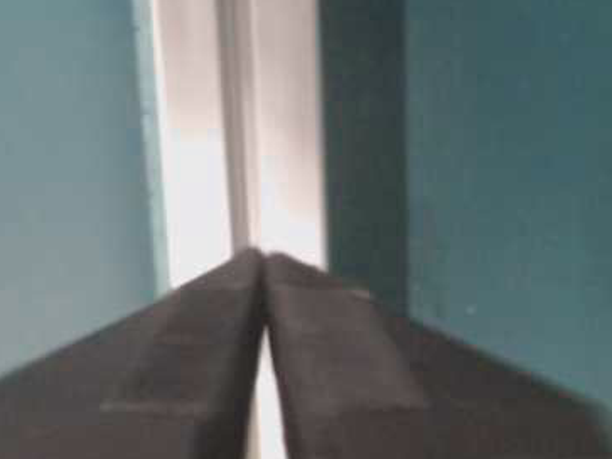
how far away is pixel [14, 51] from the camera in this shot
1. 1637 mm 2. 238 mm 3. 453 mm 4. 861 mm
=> 2. 238 mm
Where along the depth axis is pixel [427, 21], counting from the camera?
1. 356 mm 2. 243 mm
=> 2. 243 mm
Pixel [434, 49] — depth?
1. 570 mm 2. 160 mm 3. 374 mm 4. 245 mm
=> 4. 245 mm
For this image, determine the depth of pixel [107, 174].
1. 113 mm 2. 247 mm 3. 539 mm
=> 2. 247 mm
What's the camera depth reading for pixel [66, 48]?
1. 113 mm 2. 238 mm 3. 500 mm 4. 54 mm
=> 2. 238 mm
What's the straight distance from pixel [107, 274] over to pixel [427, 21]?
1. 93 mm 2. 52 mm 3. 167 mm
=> 1. 93 mm
